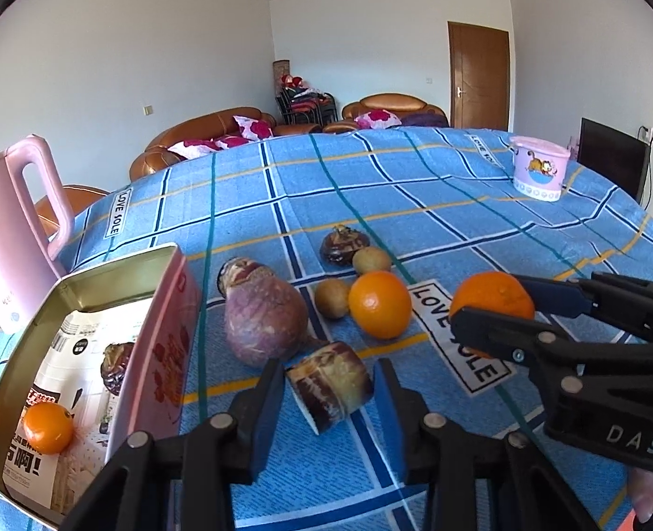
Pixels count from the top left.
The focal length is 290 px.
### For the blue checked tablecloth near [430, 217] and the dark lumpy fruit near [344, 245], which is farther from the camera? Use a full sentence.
Checking the blue checked tablecloth near [430, 217] against the dark lumpy fruit near [344, 245], the farther from the camera turns out to be the blue checked tablecloth.

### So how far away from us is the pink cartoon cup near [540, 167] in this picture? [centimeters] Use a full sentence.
The distance from the camera to the pink cartoon cup near [540, 167] is 31.3 cm.

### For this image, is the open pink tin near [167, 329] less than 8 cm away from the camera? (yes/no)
no

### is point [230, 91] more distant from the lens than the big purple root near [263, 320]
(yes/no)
yes

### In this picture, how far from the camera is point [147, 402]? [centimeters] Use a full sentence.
Relative to the camera, point [147, 402] sits at a depth of 10.2 cm.

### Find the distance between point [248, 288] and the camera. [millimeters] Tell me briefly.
Point [248, 288] is at a depth of 140 mm.

